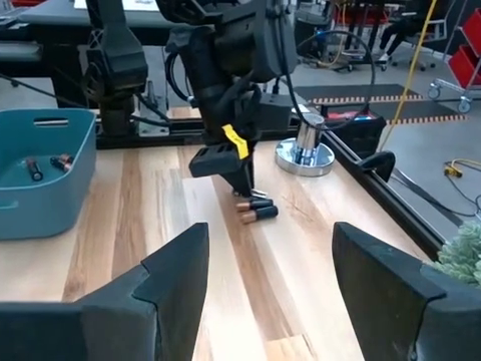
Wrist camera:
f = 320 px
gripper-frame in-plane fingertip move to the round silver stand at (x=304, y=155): 96 mm right, then 90 mm down
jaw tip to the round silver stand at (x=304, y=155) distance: 435 mm
